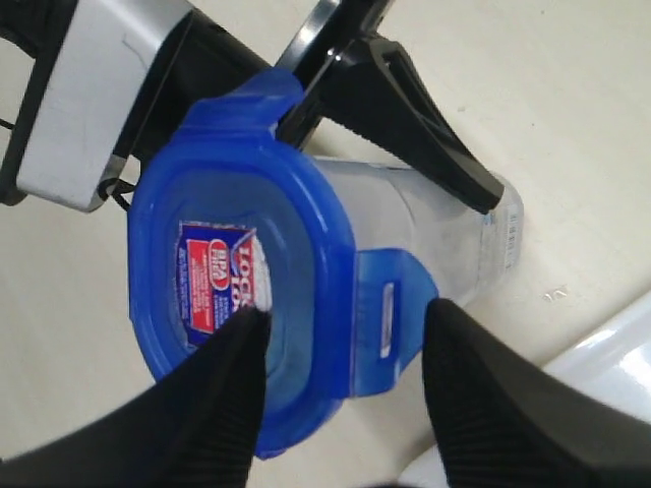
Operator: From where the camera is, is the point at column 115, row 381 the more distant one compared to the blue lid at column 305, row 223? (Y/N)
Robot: Y
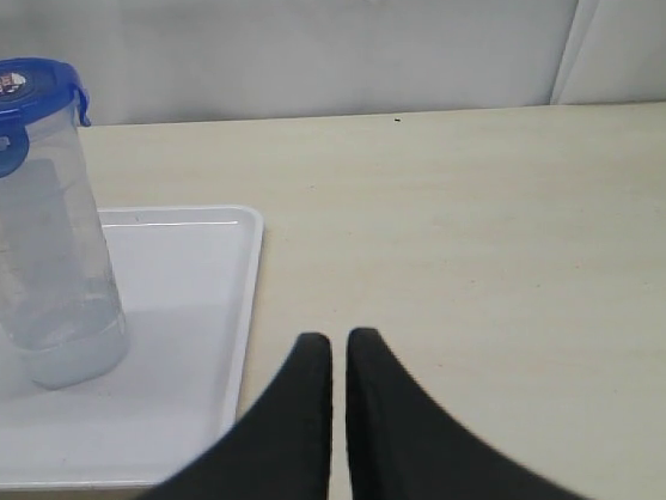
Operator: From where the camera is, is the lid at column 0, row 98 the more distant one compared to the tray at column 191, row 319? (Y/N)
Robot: N
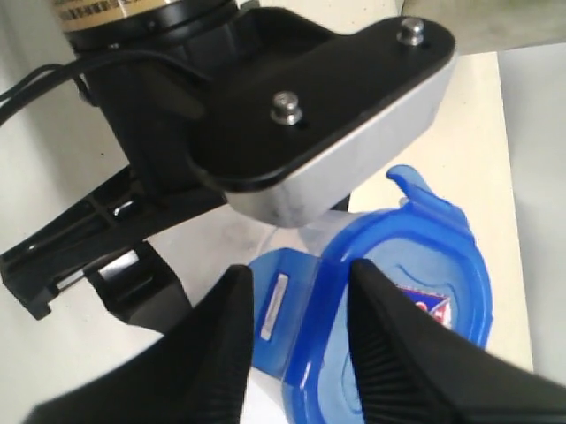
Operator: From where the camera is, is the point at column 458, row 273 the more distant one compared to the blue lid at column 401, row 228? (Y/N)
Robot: Y
